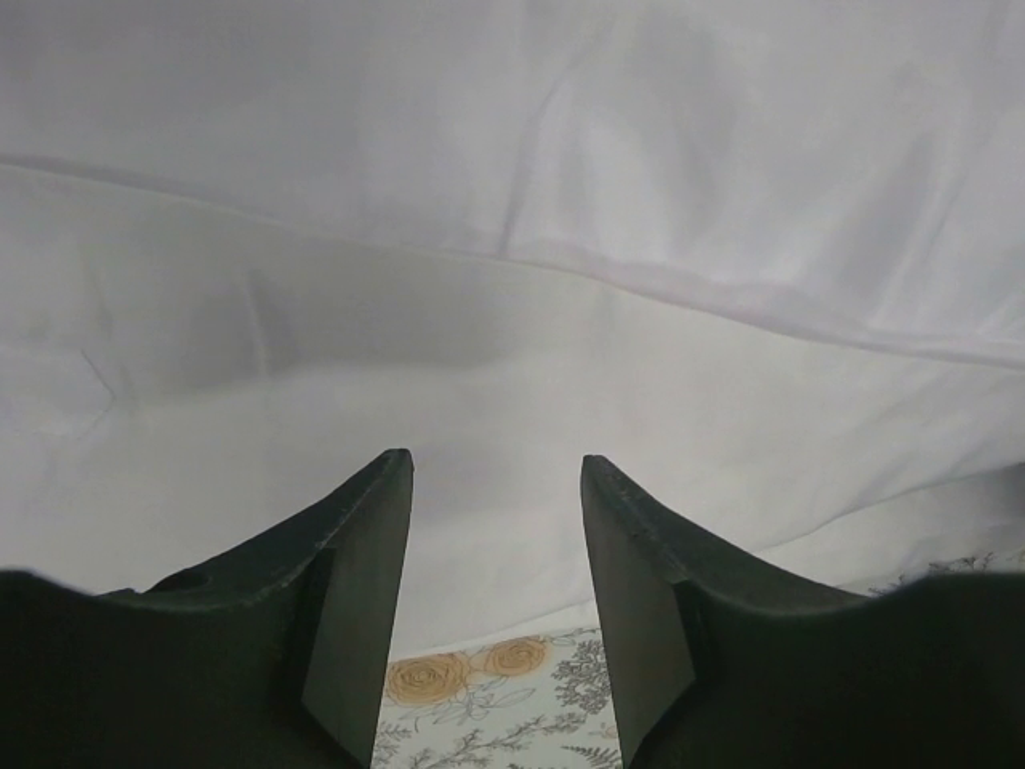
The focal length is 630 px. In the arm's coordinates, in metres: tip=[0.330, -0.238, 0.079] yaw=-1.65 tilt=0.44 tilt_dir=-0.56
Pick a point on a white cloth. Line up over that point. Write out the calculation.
White cloth: at (276, 207)
Going straight down, the gripper lands at: (456, 360)
Error right in the picture ≈ -0.047 m
Error up in the picture ≈ 0.049 m
Picture right, in the arm's axes = (cos(yaw), sin(yaw)) = (cos(-1.65), sin(-1.65)) = (-0.079, -0.997)
Picture up, in the arm's axes = (-sin(yaw), cos(yaw)) = (0.997, -0.079)
Move = error right · picture right + error up · picture up = -0.047 · (-0.079, -0.997) + 0.049 · (0.997, -0.079) = (0.053, 0.043) m
Target = tip + move = (0.330, -0.238) + (0.053, 0.043) = (0.383, -0.195) m
Length of the move = √(0.053² + 0.043²) = 0.068 m
Already lined up (within 0.02 m)? 0.068 ≥ 0.02, so no
